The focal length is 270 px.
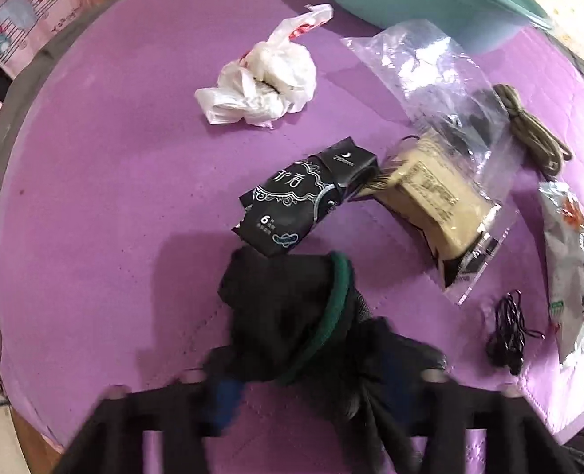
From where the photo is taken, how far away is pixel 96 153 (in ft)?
0.501

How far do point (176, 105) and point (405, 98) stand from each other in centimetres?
15.0

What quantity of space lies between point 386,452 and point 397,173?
0.139 metres

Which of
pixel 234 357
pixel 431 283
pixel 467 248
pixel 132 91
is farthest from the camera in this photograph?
pixel 132 91

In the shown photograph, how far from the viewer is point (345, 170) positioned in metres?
0.128

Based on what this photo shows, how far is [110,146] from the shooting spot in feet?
0.504

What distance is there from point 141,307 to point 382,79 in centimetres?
19.0

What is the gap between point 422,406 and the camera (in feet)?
0.200

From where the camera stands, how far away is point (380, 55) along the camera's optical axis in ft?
0.447

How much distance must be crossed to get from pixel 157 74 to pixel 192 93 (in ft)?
0.158

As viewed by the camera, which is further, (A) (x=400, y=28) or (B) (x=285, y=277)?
(A) (x=400, y=28)

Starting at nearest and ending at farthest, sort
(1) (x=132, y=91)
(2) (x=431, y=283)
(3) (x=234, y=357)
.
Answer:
(3) (x=234, y=357) < (2) (x=431, y=283) < (1) (x=132, y=91)

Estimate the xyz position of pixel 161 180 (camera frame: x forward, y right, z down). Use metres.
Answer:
(0.148, -0.078, -0.035)

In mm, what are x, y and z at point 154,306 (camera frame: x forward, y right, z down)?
(131, -75, 36)

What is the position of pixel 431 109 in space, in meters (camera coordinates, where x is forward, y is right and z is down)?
(0.151, 0.091, -0.088)

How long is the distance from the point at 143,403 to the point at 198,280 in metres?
0.076

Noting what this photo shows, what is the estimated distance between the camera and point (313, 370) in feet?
0.332

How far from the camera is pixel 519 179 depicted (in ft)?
0.502

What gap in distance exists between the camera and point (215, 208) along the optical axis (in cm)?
14.5

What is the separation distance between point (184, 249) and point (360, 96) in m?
0.149

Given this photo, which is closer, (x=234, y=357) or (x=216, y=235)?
(x=234, y=357)

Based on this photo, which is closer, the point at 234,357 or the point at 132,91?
the point at 234,357

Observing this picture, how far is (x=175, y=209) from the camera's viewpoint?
14.4 cm
